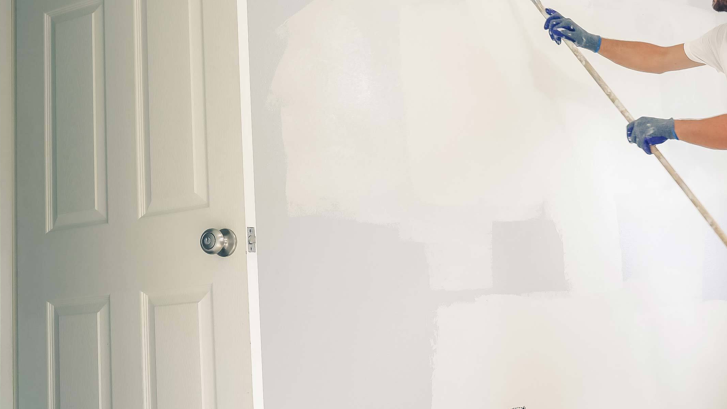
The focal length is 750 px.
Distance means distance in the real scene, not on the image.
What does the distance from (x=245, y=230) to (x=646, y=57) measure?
145 centimetres

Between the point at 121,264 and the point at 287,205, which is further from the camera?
the point at 287,205

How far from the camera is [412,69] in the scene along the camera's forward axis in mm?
2407

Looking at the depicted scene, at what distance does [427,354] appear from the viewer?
2.26 metres

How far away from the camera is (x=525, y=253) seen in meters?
2.39

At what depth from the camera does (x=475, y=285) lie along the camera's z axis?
2.33m

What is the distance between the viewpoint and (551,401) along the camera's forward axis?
232 cm

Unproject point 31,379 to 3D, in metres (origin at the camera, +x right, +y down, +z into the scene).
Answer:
(-0.81, 0.43, 1.96)

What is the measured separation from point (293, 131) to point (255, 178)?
180 millimetres

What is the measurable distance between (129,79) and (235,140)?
376mm

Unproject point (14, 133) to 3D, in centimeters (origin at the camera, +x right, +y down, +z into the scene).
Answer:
(-91, -19, 211)

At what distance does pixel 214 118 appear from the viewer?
70.4 inches

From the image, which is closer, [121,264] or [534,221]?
[121,264]

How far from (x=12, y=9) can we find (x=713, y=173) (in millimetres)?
2278

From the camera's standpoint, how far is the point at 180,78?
185 centimetres

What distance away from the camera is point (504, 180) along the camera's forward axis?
7.92 ft

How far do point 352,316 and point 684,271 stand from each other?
1.19 metres

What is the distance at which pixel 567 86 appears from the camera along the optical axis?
251 cm

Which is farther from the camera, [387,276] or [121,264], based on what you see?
[387,276]

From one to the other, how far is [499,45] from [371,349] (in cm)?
108

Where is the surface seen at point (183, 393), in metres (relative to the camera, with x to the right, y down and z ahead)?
(-0.40, 0.42, 1.73)
